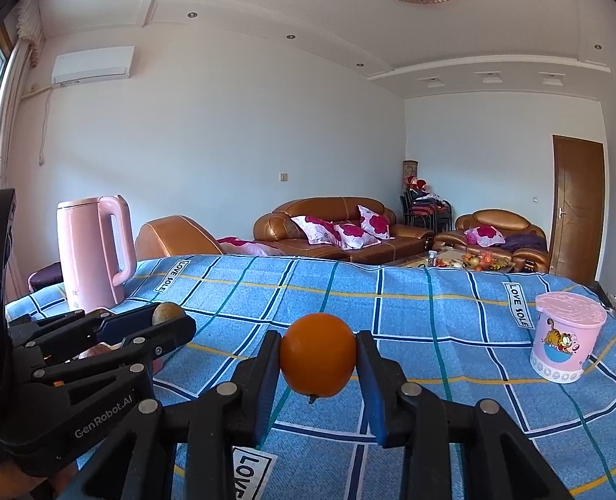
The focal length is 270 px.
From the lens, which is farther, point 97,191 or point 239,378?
point 97,191

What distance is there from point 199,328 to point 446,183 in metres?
4.368

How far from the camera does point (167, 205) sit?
7.111ft

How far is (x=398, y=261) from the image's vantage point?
2.767m

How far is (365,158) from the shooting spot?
12.043 feet

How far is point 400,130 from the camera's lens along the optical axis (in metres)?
4.132

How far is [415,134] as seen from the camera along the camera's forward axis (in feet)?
13.463

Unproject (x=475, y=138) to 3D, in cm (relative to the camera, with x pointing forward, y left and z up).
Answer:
(331.3, -258.3, 179.1)

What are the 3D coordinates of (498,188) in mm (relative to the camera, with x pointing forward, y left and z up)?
(3166, -2807, 966)

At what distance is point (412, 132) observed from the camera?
13.618 feet

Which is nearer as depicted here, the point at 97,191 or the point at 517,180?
the point at 97,191

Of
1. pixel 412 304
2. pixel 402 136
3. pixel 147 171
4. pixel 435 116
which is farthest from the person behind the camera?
pixel 402 136

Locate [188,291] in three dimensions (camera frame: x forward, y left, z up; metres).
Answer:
(0.440, 0.214, -0.071)

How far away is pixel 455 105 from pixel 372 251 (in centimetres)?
314.7

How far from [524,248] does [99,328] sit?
11.377 feet

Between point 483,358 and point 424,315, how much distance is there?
0.109 metres

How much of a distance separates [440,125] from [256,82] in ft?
9.955

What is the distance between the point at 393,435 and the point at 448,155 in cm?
458.0

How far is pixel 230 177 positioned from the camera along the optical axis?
2.523 m

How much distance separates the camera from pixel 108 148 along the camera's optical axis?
171.2 centimetres

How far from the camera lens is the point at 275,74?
8.507ft

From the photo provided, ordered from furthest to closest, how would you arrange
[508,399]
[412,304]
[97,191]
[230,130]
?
[230,130] > [97,191] > [412,304] > [508,399]

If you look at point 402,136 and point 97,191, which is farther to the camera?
point 402,136
